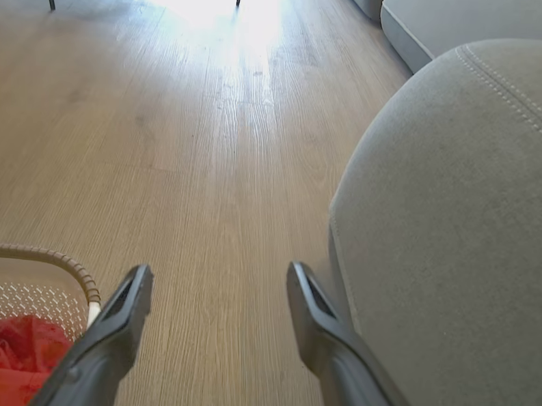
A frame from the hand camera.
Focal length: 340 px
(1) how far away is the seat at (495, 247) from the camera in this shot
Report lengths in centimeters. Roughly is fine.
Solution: 23 centimeters
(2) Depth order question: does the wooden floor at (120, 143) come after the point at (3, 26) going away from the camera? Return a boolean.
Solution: false
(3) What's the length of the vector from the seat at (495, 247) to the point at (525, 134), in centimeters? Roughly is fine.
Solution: 7 centimeters
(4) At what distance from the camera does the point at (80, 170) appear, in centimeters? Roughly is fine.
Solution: 55 centimeters
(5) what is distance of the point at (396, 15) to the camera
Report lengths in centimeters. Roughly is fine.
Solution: 123 centimeters
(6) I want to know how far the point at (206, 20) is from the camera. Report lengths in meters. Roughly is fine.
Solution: 1.18 meters
